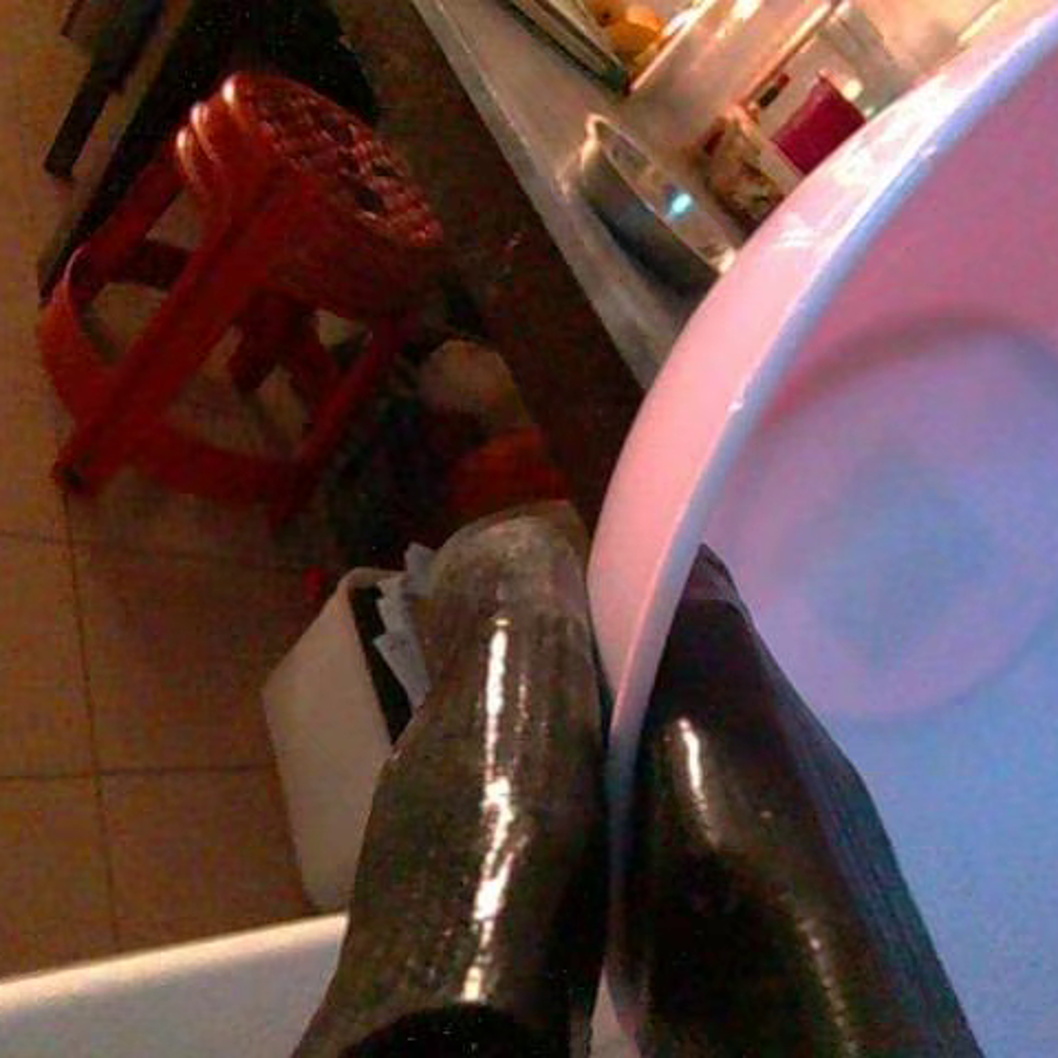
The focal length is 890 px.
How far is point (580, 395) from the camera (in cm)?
48.0
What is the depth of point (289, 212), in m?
0.863
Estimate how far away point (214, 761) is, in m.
0.921
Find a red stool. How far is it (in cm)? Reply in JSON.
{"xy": [320, 221], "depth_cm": 86.8}
